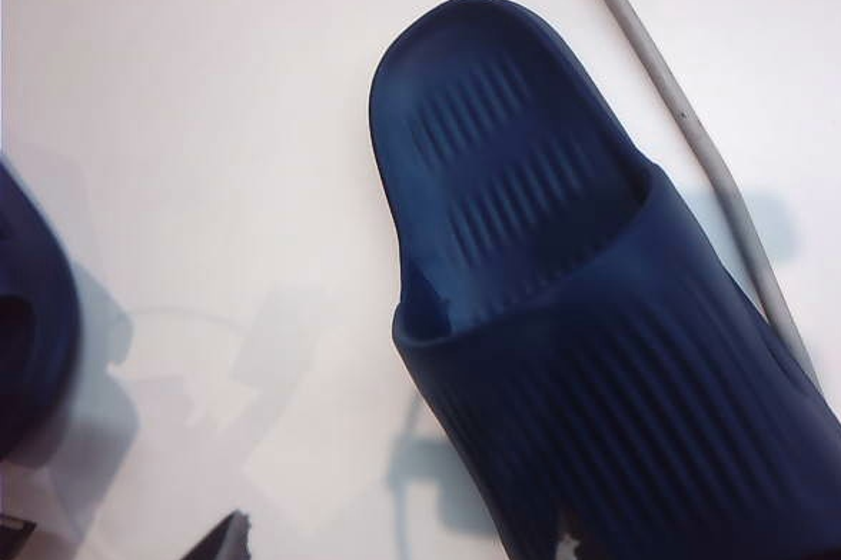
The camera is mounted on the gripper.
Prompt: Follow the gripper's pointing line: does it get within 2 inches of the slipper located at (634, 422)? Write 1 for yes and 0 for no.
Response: 0

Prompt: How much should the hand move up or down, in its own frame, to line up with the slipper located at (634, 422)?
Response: Go 4.2 centimetres down.

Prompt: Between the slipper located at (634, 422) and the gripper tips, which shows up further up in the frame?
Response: The slipper located at (634, 422) is further up in the frame.

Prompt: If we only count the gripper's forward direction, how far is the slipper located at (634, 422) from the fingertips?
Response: That'd be 6.2 centimetres.

